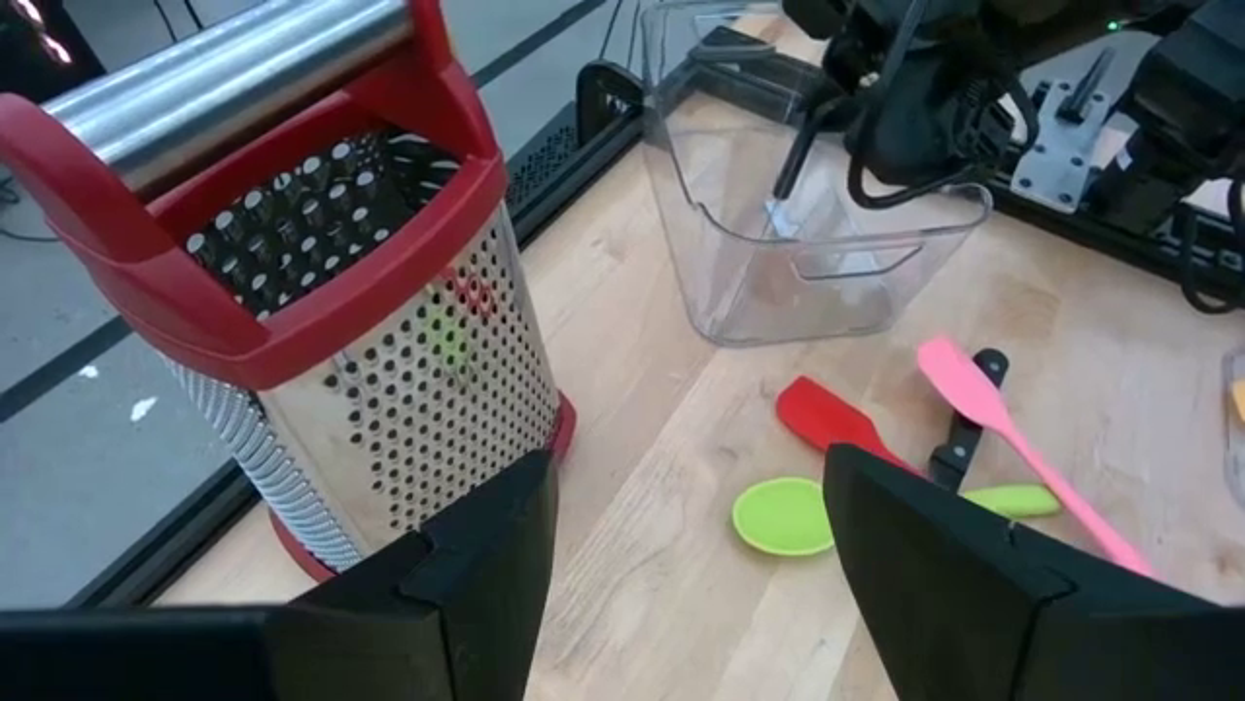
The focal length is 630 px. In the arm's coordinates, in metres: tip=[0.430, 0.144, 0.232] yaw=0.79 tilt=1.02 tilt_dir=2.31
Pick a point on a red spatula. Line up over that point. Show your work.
Red spatula: pixel (823, 419)
Where the gripper would land: below the image
Error right in the image: about 0.126 m
Error up in the image: about 0.156 m
Image right, in the arm's axes = (cos(yaw), sin(yaw)) = (cos(0.79), sin(0.79)) = (0.704, 0.710)
Image up, in the arm's axes = (-sin(yaw), cos(yaw)) = (-0.710, 0.704)
Move = error right * image right + error up * image up = 0.126 * (0.704, 0.710) + 0.156 * (-0.710, 0.704) = (-0.022, 0.199) m
Target = tip + move = (0.430, 0.144) + (-0.022, 0.199) = (0.408, 0.343) m
Length of the move = sqrt((-0.022)^2 + 0.199^2) = 0.200 m
Lined up before the move (within 0.02 m)? 0.200 >= 0.02, so no
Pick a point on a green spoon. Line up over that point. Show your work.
Green spoon: pixel (781, 518)
Where the gripper would land: below the image
Error right in the image: about 0.088 m
Error up in the image: about 0.089 m
Image right, in the arm's axes = (cos(yaw), sin(yaw)) = (cos(0.79), sin(0.79)) = (0.704, 0.710)
Image up, in the arm's axes = (-sin(yaw), cos(yaw)) = (-0.710, 0.704)
Move = error right * image right + error up * image up = 0.088 * (0.704, 0.710) + 0.089 * (-0.710, 0.704) = (-0.001, 0.125) m
Target = tip + move = (0.430, 0.144) + (-0.001, 0.125) = (0.429, 0.269) m
Length of the move = sqrt((-0.001)^2 + 0.125^2) = 0.125 m
Lined up before the move (within 0.02 m)? 0.125 >= 0.02, so no
